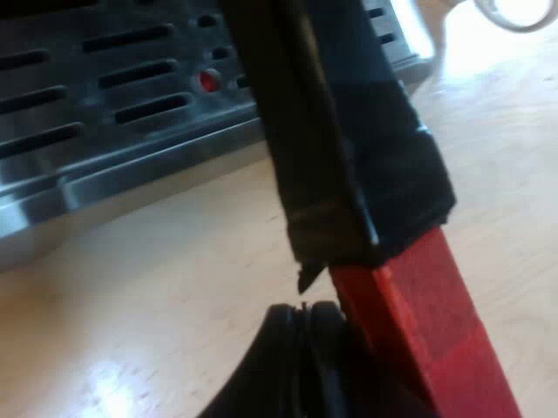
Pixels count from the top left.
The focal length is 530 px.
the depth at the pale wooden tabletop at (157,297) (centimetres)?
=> 27.3 cm.
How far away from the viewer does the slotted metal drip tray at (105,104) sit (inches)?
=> 8.7 in.
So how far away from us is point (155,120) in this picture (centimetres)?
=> 23.1 cm.
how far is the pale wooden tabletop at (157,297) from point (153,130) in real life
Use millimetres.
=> 90 mm.
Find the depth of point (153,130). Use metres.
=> 0.230 m.
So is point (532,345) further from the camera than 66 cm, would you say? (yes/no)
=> No.
